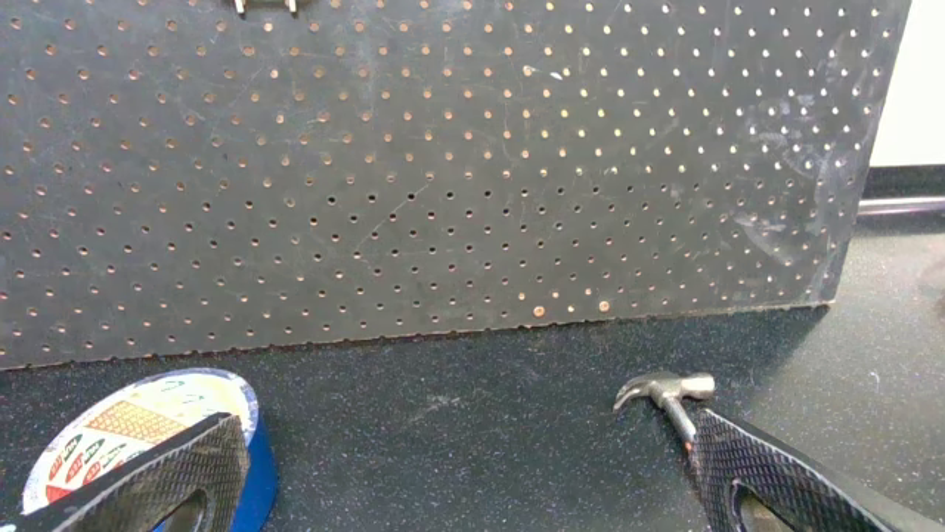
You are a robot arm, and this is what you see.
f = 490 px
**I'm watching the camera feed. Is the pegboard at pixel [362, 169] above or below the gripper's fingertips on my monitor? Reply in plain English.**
The pegboard at pixel [362, 169] appears above the gripper's fingertips in the image.

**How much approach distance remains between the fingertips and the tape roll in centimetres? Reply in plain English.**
The forward distance from the fingertips along the tool axis to the tape roll is 10.5 centimeters.

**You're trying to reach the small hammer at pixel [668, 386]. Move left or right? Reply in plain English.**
The side of the gripper that the small hammer at pixel [668, 386] is on is the right.

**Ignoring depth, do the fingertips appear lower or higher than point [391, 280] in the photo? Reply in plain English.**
The fingertips are lower in the photo.

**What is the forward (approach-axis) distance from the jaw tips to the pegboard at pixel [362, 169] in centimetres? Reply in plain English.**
In the pointing direction, the distance still to close between the jaws and the pegboard is 22.6 centimeters.

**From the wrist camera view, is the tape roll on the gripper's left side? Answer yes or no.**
Yes.

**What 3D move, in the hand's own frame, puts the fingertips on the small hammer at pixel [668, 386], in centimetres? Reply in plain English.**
In the gripper's frame, the offset from the fingertips to the small hammer at pixel [668, 386] is 12.0 centimeters right, 13.1 centimeters down and 15.8 centimeters forward.

